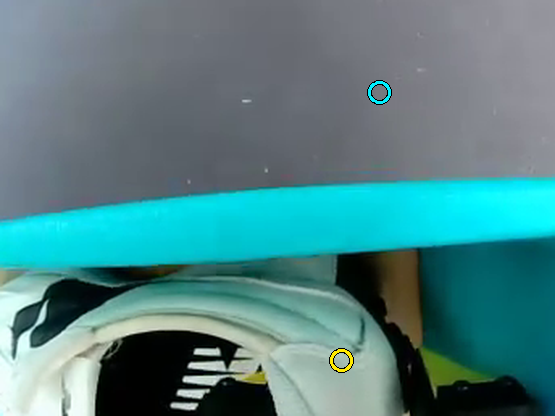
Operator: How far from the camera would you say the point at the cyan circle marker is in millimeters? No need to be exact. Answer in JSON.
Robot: {"result_mm": 176}
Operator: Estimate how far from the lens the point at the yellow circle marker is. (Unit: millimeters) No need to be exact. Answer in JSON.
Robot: {"result_mm": 75}
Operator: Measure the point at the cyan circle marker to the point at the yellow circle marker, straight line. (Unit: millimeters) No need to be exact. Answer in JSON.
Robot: {"result_mm": 149}
